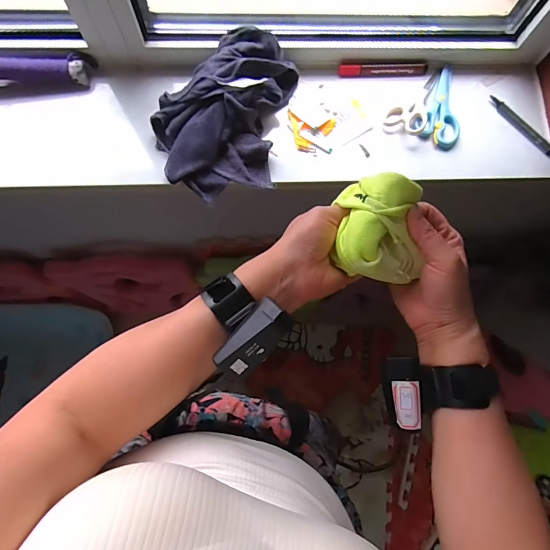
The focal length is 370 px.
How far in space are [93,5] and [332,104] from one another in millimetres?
317

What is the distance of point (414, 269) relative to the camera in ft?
1.154

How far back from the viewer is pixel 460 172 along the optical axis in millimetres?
504

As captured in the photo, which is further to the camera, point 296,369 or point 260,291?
point 296,369

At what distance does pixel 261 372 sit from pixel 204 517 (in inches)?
45.79

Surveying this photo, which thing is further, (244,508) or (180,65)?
(180,65)

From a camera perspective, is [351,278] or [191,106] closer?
[351,278]

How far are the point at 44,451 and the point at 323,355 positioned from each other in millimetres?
1204

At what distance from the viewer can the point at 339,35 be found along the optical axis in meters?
0.522

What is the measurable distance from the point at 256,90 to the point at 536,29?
1.264 ft

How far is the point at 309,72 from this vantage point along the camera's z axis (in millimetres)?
530

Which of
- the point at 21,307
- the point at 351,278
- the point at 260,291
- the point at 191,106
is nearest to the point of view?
the point at 260,291

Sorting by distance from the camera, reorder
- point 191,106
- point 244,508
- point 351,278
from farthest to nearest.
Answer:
point 191,106, point 351,278, point 244,508

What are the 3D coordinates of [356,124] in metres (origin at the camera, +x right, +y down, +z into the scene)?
(0.114, -0.210, 0.513)

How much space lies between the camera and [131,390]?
290 mm

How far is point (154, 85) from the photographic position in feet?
1.863

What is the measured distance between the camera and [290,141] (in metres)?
0.505

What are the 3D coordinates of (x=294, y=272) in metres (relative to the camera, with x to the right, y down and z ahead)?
(0.017, -0.002, 0.331)

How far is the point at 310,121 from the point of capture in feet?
1.644

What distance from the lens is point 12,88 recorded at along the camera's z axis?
20.46 inches

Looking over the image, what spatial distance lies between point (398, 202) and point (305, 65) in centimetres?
31.9

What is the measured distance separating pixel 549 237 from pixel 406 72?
562mm

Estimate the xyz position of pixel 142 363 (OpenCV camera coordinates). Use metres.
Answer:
(-0.106, 0.070, 0.294)
